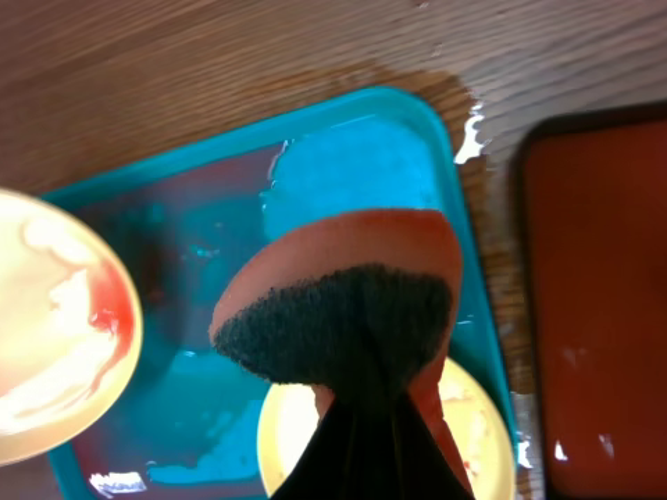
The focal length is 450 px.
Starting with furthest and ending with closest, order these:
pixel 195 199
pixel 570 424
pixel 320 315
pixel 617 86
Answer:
pixel 195 199
pixel 570 424
pixel 617 86
pixel 320 315

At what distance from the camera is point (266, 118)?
1.083 ft

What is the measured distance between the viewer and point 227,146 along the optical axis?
0.340 m

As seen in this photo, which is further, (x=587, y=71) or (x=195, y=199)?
(x=195, y=199)

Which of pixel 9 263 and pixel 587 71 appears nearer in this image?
pixel 587 71

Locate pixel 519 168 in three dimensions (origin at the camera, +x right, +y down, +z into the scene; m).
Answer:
(0.120, -0.053, 0.282)

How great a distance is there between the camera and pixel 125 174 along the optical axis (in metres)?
0.370

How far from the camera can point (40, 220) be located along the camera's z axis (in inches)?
11.80

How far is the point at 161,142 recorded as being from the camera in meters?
0.361

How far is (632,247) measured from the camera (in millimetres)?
268

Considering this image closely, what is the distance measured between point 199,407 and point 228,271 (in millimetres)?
123

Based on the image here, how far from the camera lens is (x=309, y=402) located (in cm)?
34.5

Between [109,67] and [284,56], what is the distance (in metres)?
0.147

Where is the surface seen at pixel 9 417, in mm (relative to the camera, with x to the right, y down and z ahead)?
(-232, 120, 343)

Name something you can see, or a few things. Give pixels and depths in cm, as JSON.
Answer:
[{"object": "sponge", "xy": [341, 300], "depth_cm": 8.6}]

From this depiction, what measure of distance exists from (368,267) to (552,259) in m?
0.240

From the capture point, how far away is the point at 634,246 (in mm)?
267

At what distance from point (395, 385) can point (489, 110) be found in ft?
0.815
